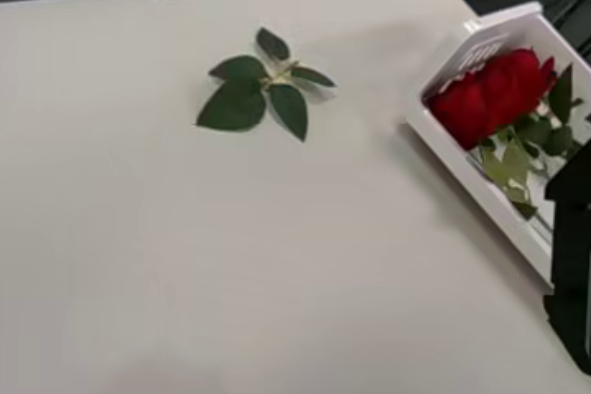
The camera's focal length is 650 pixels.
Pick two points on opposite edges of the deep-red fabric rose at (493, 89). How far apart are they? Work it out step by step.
Physical size ≈ 6.4 cm
Edge pixels: (482, 70), (512, 119)
Size in pixels = sqrt((512 - 482)^2 + (119 - 70)^2) = 57 px
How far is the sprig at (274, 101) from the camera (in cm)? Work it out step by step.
Physical size ≈ 9.2 cm
Edge pixels: (215, 67), (307, 120)
Size in pixels = sqrt((307 - 215)^2 + (120 - 67)^2) = 106 px
Distance from the camera = focal length * physical size / size in pixels = 650 * 9.2 / 106 = 56.4 cm
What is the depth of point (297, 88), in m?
0.595
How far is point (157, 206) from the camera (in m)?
0.420
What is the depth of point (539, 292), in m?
0.628
